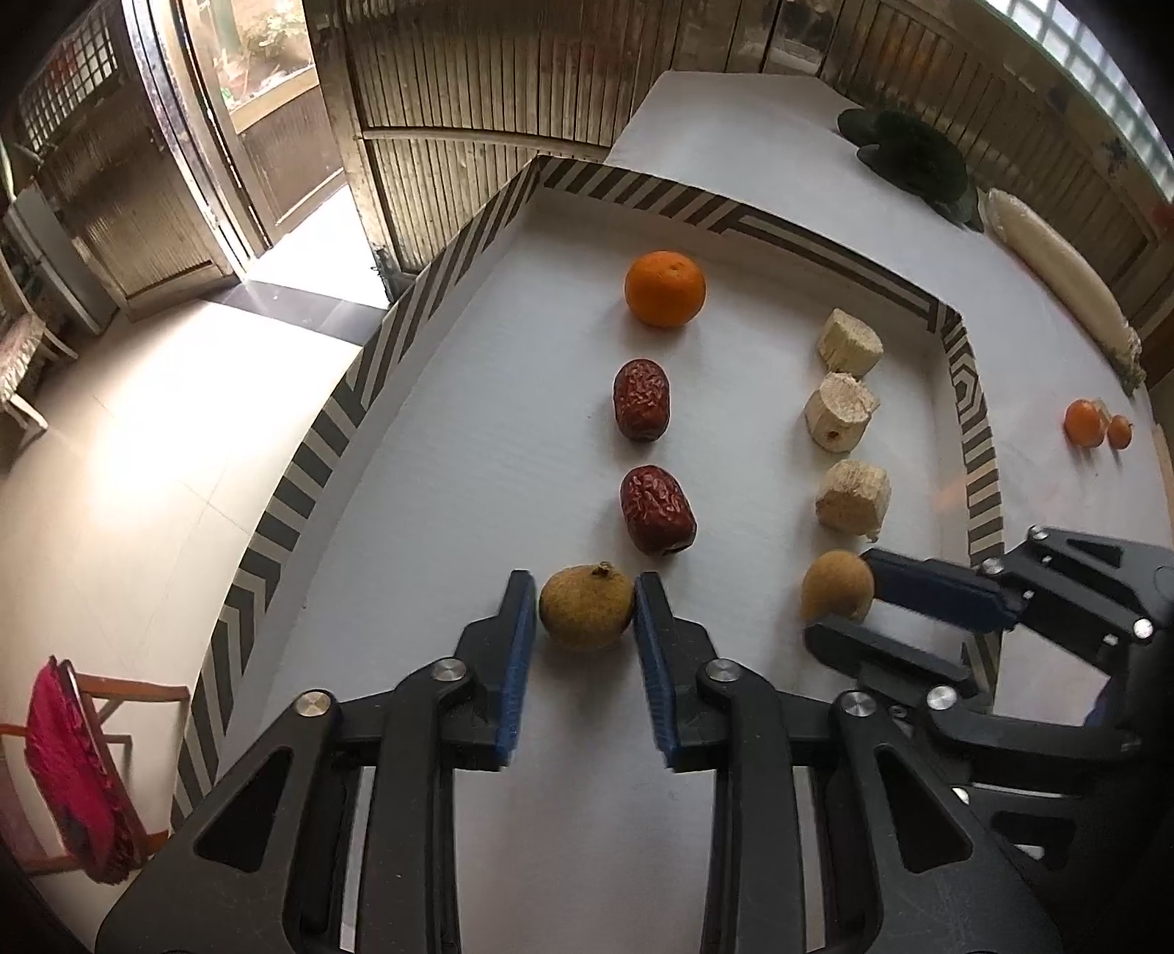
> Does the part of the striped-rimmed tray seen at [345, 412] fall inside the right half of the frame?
no
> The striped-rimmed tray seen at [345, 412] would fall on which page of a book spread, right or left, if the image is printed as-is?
left
